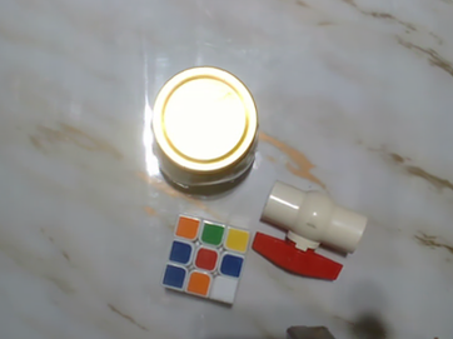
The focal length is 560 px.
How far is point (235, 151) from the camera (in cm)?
37.9
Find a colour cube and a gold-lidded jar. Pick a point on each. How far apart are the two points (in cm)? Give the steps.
Colour cube: pixel (210, 244), depth ≈ 40.7 cm
Gold-lidded jar: pixel (205, 108), depth ≈ 37.6 cm
Offset in the image plane ≈ 9.3 cm
Depth offset = 40.7 − 37.6 = 3.1 cm
Distance = √(offset in the image plane² + depth offset²) = √(9.3² + 3.1²) = 9.8 cm
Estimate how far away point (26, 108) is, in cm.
46.1
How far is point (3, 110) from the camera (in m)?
0.46
